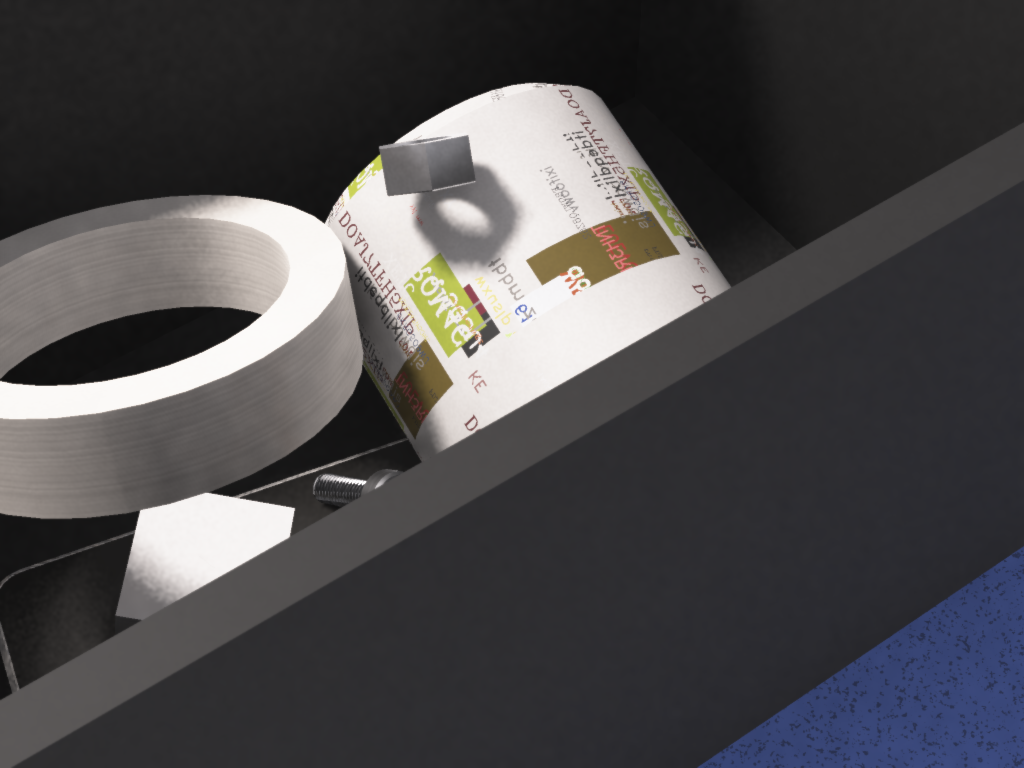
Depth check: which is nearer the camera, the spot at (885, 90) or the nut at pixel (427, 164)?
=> The nut at pixel (427, 164)
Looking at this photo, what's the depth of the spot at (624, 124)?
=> 55.7 centimetres
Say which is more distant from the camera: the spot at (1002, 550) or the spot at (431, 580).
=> The spot at (1002, 550)
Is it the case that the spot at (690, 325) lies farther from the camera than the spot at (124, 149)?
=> No
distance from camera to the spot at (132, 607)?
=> 39.8 centimetres
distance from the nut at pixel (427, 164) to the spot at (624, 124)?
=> 19.2 centimetres
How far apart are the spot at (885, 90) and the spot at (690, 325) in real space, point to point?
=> 18.4 centimetres
